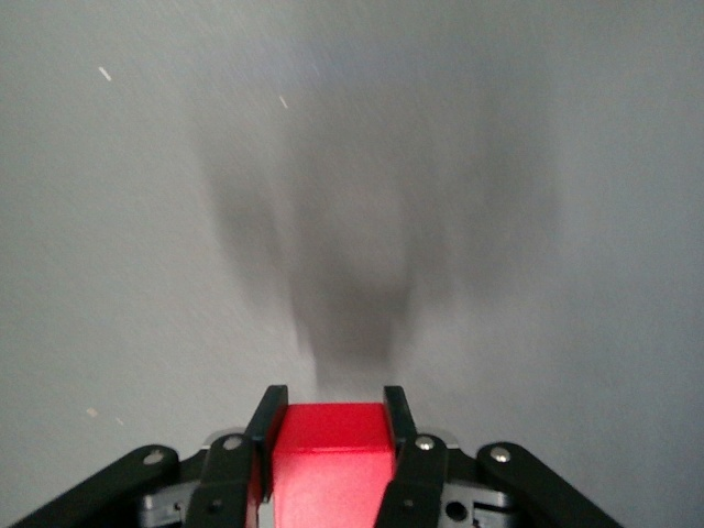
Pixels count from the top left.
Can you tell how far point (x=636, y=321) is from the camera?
Close to 18.8 cm.
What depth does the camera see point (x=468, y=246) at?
18.1 cm from the camera.
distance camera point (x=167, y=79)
About 16.8 cm from the camera.
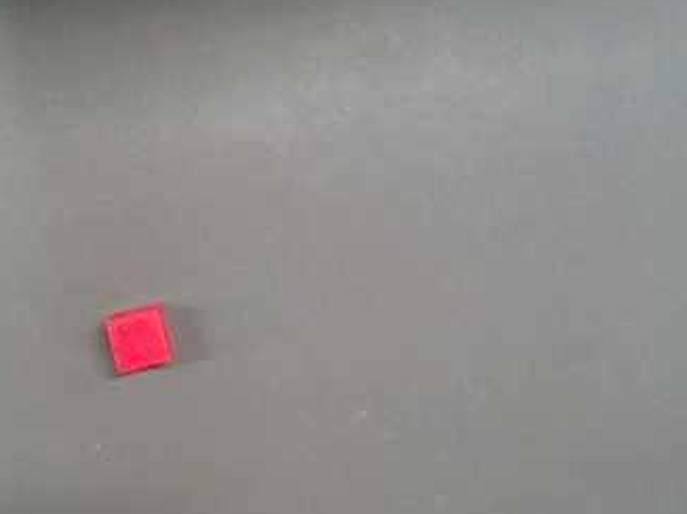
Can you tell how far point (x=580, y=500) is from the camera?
Close to 62.2 cm.
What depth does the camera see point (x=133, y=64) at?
55.0 cm from the camera.
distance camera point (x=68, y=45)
About 54.1 cm from the camera.
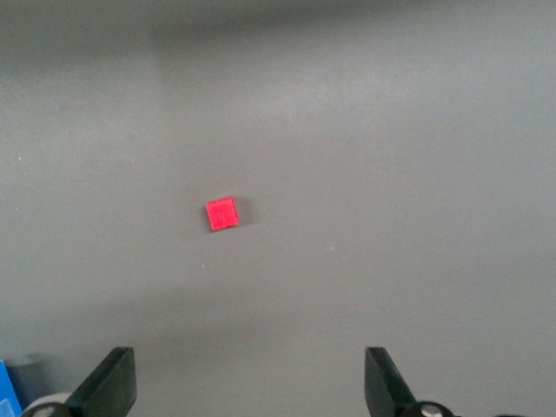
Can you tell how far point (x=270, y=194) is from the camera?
Close to 56.7 cm.
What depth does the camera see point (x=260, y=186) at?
56.4 cm from the camera.
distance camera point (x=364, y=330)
About 60.1 cm from the camera.
